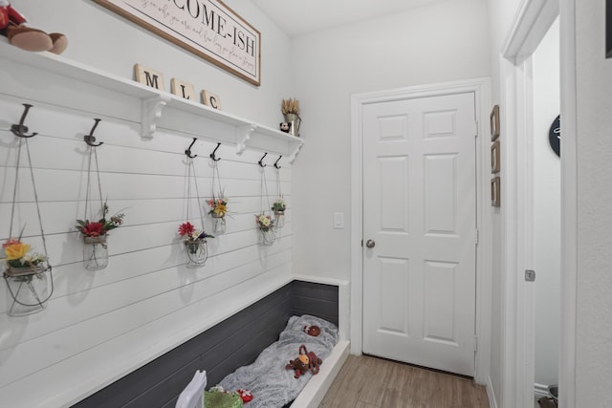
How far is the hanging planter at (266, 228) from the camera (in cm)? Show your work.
Endpoints: (262, 213), (271, 244)
True size: about 24.8 cm
Apparent size = sqrt((271 - 262)^2 + (244 - 213)^2) = 32 px
Focal length: about 300 px
Depth = focal length * true size / apparent size = 300 * 24.8 / 32 = 232.5 cm
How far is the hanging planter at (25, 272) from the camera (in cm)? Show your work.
Endpoints: (16, 238), (26, 315)
True size: about 25.4 cm
Apparent size = sqrt((26 - 16)^2 + (315 - 238)^2) = 78 px
Depth = focal length * true size / apparent size = 300 * 25.4 / 78 = 97.7 cm
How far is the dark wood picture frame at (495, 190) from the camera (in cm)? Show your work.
Endpoints: (495, 176), (495, 207)
True size: about 17.8 cm
Apparent size = 207 - 176 = 31 px
Depth = focal length * true size / apparent size = 300 * 17.8 / 31 = 172.3 cm
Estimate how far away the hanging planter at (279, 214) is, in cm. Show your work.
Endpoints: (281, 197), (275, 227)
True size: about 24.2 cm
Apparent size = sqrt((281 - 275)^2 + (227 - 197)^2) = 31 px
Depth = focal length * true size / apparent size = 300 * 24.2 / 31 = 234.2 cm
